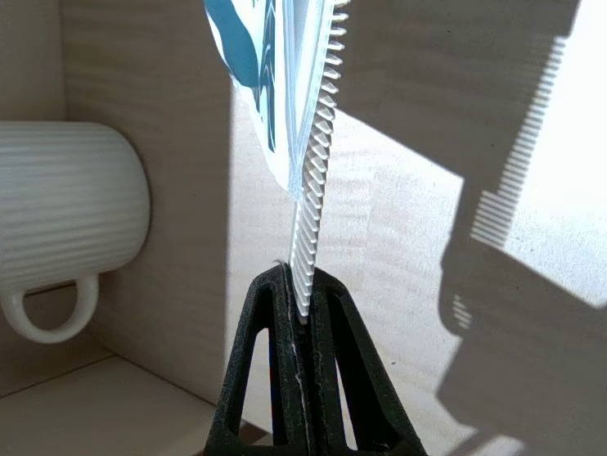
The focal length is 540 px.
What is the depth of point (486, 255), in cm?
20.0
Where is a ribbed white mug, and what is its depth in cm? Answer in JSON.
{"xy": [32, 182], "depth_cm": 26.2}
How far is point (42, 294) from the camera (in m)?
0.326
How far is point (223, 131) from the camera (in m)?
0.269
